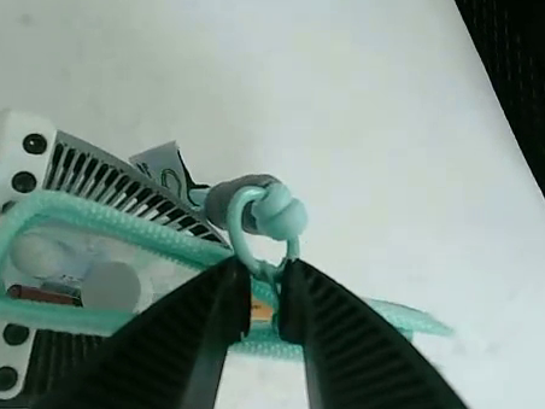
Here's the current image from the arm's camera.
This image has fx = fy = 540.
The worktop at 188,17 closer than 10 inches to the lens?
No.
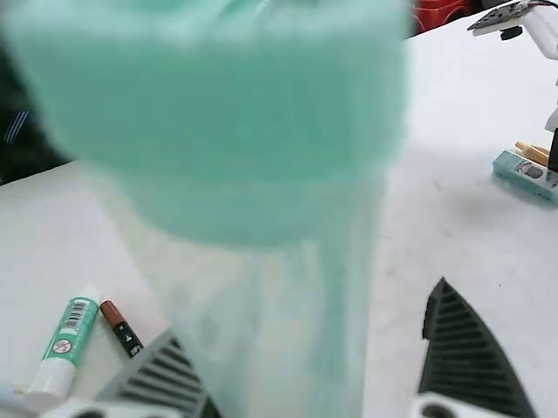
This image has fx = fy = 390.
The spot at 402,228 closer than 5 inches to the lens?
No.
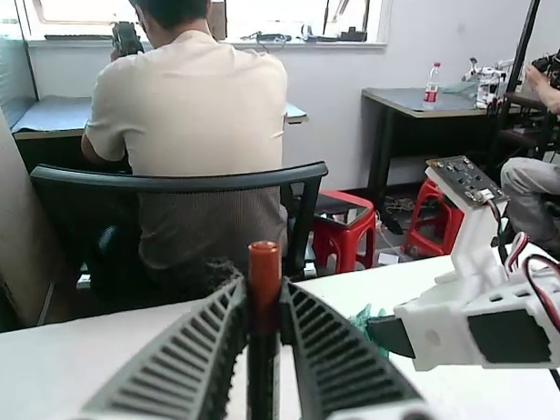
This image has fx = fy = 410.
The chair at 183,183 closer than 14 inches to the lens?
No.
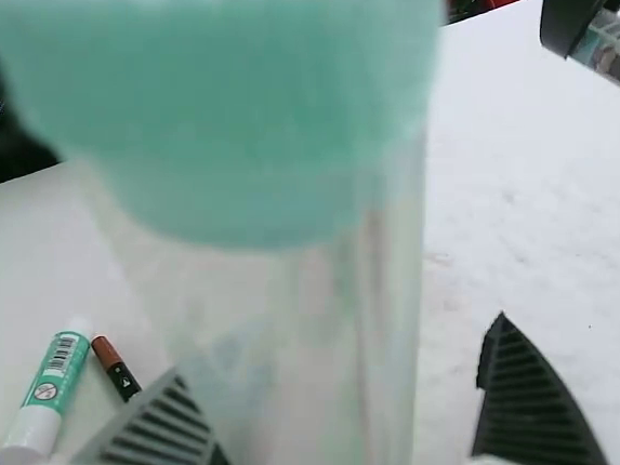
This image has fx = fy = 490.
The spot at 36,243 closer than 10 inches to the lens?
No.
